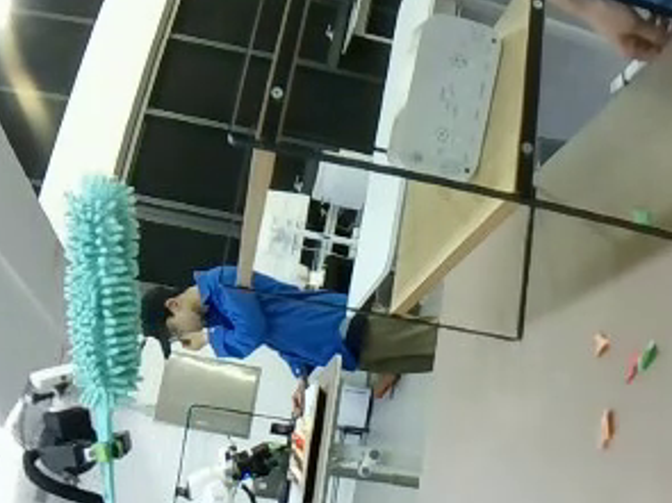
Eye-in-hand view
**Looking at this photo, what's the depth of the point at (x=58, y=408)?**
1.07 m.

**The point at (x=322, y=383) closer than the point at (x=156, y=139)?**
Yes.

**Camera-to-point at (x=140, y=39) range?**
5.40 m.

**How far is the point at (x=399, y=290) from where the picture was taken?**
0.91 m.

